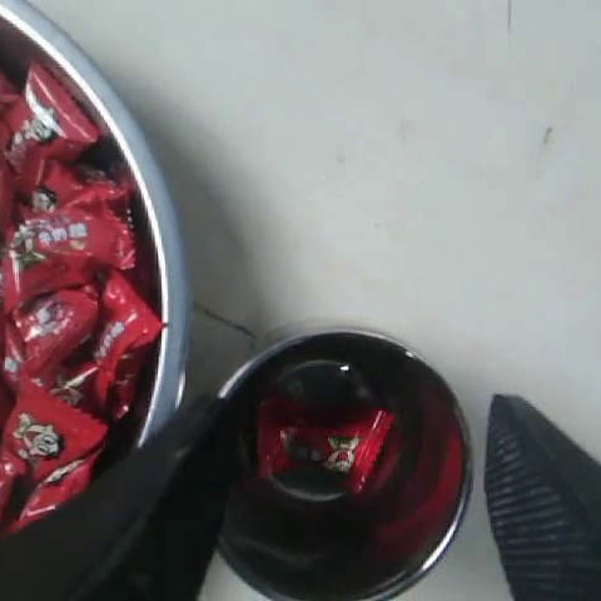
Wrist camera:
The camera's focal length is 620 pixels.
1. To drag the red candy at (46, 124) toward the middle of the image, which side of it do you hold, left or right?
right
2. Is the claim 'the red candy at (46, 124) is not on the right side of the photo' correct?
yes
